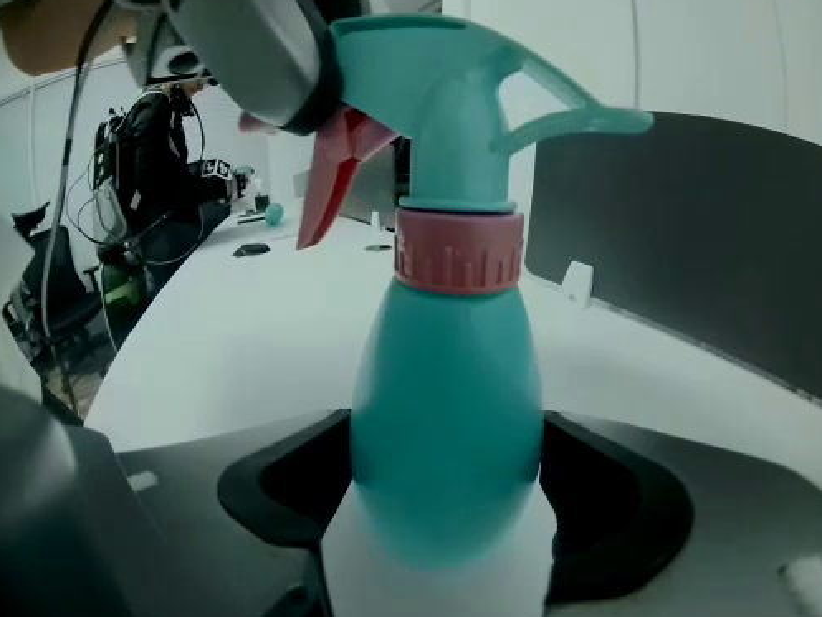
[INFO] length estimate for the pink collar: 0.039 m
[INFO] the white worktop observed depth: 0.267 m
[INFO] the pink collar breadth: 0.023 m
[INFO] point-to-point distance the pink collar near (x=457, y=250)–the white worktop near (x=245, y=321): 0.336 m
